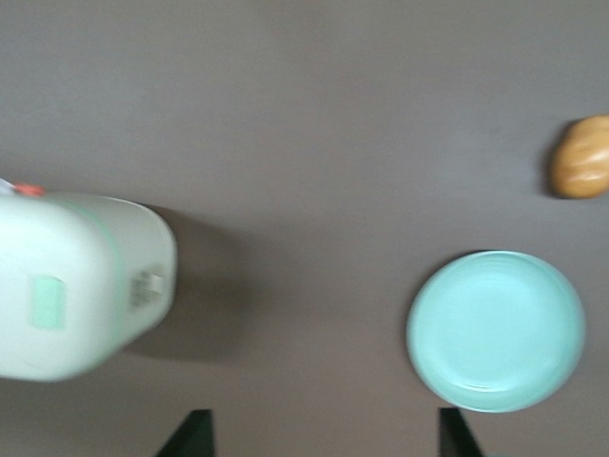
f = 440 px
Prompt: If the gripper and the cooker were listed in the camera's left-to-right order, would the cooker come first? Return JSON.
Response: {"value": "yes"}

Prompt: Which thirds line would the cooker have to cross the centre of the frame to reach: left or right? Return JSON.
Response: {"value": "right"}

Prompt: Suppose a half-photo thumbnail must include the pale green plate at (495, 330). Which half, left or right, should it show? Return JSON.
Response: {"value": "right"}

